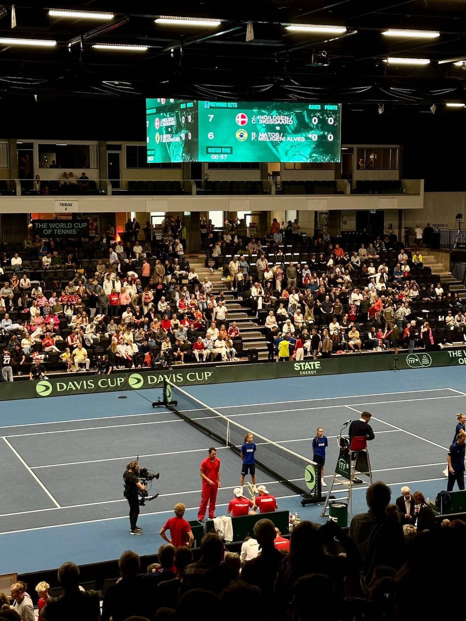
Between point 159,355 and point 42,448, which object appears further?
point 159,355

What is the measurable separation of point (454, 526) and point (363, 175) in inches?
1667

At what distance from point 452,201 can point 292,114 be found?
2048 cm

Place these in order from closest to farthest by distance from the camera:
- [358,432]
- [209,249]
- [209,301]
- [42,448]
[358,432], [42,448], [209,301], [209,249]

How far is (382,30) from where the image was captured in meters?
18.2

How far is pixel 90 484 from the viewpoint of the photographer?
19834 millimetres

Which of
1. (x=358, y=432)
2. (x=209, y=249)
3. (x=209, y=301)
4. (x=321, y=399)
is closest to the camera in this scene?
(x=358, y=432)

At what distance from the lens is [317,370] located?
32.3 meters

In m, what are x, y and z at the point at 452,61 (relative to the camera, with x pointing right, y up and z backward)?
(5.94, 6.73, -23.67)

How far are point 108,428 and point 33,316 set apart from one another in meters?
7.75

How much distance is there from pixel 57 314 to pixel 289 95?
1462cm

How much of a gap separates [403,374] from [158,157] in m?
11.9

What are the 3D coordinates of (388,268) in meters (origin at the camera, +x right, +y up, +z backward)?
(7.34, 1.97, -41.45)

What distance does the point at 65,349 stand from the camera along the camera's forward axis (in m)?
30.3

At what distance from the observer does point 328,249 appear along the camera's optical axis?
41641 millimetres

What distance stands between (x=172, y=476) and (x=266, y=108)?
15.1 meters

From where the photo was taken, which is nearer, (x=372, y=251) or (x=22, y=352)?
(x=22, y=352)

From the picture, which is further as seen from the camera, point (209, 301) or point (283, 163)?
point (283, 163)

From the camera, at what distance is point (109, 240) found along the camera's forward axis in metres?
38.3

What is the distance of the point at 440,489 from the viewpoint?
19.4 meters

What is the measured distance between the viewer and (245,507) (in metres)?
15.9

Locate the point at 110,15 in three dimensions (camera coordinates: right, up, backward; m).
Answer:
(-2.27, 5.50, -16.27)

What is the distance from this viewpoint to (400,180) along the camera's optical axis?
151 feet
